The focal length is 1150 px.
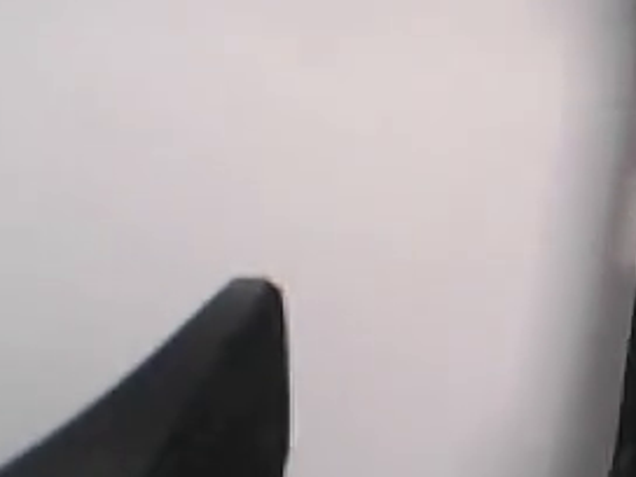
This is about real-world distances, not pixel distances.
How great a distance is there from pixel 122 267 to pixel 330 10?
0.319ft

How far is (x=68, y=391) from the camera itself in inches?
13.73

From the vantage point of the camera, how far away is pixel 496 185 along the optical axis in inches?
12.47

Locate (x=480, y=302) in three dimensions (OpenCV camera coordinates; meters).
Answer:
(0.044, 0.018, 0.313)

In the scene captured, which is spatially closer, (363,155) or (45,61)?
(363,155)

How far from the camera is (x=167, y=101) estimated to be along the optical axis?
35.4cm

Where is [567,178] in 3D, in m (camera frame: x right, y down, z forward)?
(0.068, -0.016, 0.311)

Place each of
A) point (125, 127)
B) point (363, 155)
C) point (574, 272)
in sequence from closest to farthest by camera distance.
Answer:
point (574, 272) < point (363, 155) < point (125, 127)

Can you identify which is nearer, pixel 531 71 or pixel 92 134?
pixel 531 71

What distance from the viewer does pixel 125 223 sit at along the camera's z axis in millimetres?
352

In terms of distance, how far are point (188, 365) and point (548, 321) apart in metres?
0.221

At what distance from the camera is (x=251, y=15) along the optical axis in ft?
1.149

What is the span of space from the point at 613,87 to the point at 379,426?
11.2 cm

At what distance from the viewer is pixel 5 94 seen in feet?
1.225

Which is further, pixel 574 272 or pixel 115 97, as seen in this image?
pixel 115 97

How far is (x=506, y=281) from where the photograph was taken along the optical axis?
1.024 feet

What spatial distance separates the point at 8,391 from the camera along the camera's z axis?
1.166ft

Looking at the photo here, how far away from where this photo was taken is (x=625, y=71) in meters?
0.310

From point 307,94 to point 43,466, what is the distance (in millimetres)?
263

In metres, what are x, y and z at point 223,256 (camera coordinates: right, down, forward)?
(-0.027, 0.005, 0.340)

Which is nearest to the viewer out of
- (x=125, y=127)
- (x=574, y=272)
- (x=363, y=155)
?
(x=574, y=272)

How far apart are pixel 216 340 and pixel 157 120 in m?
0.259

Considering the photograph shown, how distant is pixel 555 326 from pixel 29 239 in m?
0.161
